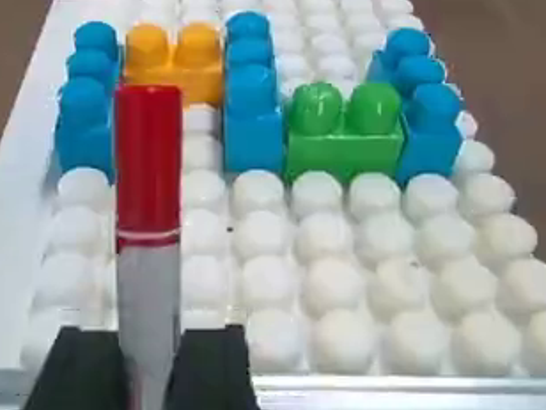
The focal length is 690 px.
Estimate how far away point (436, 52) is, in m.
0.564
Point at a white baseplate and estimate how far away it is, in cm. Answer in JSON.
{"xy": [367, 265], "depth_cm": 33.3}
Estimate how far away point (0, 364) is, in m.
0.306
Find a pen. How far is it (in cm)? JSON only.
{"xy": [146, 190], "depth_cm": 12.6}
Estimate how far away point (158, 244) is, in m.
0.128
